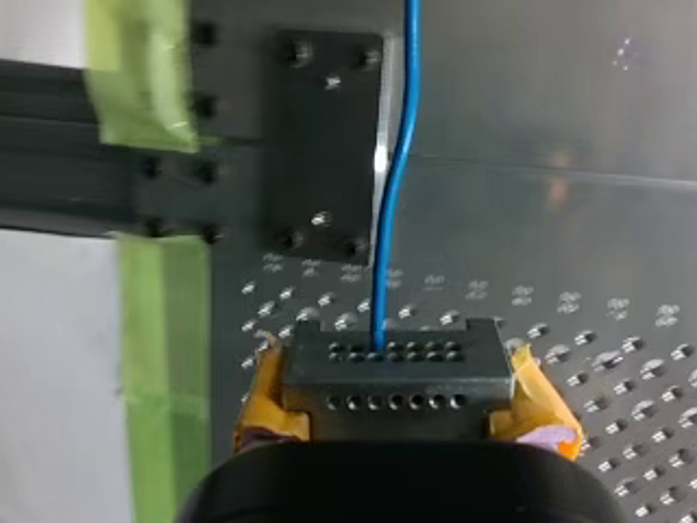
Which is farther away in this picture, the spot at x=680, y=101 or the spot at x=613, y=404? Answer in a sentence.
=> It's the spot at x=613, y=404.
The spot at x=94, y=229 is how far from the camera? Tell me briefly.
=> 13.7 in.
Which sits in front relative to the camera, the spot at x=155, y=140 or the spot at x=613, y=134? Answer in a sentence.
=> The closer one is the spot at x=613, y=134.
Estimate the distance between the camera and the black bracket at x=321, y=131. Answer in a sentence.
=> I'd estimate 11.5 in.
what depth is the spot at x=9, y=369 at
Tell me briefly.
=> About 15.4 in.
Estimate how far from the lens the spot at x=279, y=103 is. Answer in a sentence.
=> The camera is 11.6 in from the spot at x=279, y=103.
